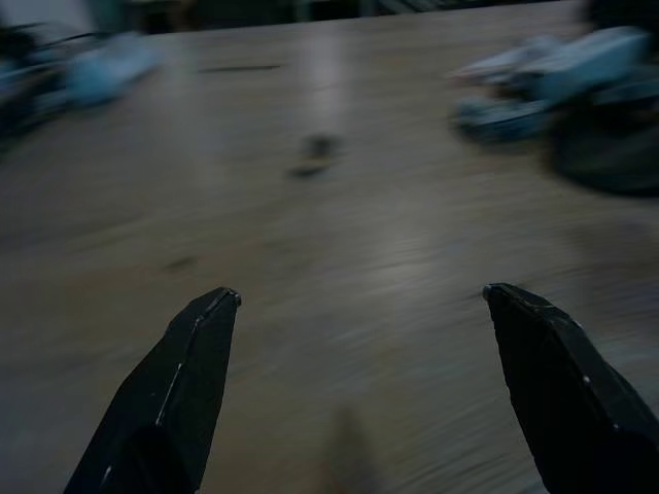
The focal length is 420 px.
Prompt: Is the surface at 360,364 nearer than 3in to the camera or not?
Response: no

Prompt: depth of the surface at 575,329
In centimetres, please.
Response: 7.9cm

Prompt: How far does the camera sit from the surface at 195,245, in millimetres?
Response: 256mm

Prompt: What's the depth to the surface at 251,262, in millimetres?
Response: 241mm

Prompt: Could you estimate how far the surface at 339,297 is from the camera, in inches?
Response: 8.6in

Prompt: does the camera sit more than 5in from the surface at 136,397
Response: no

